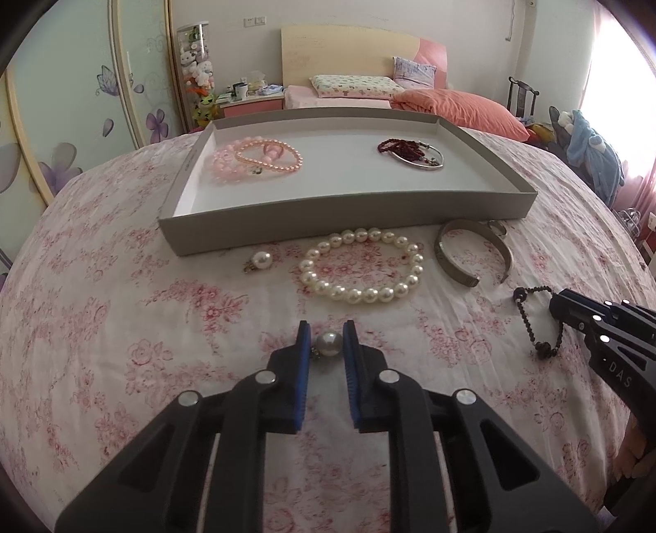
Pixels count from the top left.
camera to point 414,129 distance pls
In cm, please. ~31.3 centimeters
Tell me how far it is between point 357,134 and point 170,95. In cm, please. ~199.5 centimeters
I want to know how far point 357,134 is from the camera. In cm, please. ~29.3 centimeters
